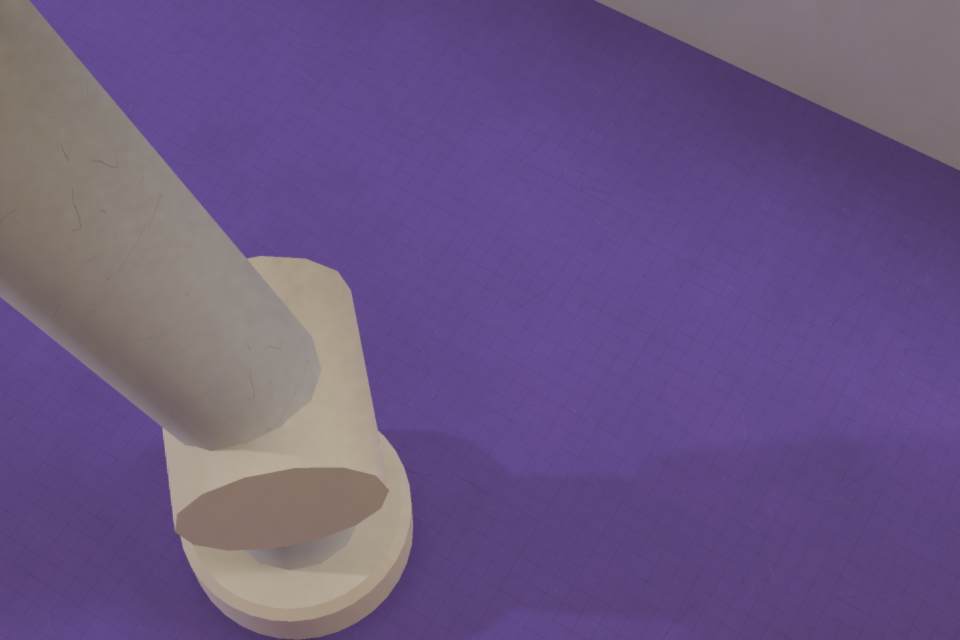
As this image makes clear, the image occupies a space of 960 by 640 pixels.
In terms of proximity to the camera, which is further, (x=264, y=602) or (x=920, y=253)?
(x=920, y=253)

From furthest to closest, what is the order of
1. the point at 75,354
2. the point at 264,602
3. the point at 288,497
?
1. the point at 264,602
2. the point at 288,497
3. the point at 75,354

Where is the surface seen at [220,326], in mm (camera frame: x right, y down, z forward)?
(-74, 2, 424)

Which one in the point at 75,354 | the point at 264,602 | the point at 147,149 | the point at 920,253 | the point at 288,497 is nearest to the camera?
the point at 147,149

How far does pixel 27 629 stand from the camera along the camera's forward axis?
0.620 metres

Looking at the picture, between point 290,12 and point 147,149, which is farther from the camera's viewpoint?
point 290,12

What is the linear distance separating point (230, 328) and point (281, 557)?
0.179 m

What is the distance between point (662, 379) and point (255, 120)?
238 mm

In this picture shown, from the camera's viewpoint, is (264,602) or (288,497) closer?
(288,497)

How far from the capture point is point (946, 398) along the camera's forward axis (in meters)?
0.673

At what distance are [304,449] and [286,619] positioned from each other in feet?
0.454

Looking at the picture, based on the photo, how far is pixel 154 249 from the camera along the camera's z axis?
1.256 ft

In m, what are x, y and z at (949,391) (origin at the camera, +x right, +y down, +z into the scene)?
(0.212, 0.032, 0.675)

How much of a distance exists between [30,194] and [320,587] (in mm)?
292

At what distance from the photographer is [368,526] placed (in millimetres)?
605

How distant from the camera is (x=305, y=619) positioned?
0.592 m

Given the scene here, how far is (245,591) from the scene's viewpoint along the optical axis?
59.3 cm

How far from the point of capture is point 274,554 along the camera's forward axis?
22.91 inches

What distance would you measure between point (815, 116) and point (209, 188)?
300 millimetres

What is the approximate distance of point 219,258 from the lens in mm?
417

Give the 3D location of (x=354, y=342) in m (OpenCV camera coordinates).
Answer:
(-0.044, 0.008, 0.521)

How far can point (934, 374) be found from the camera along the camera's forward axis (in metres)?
0.678

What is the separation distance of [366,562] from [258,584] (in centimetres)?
4.4
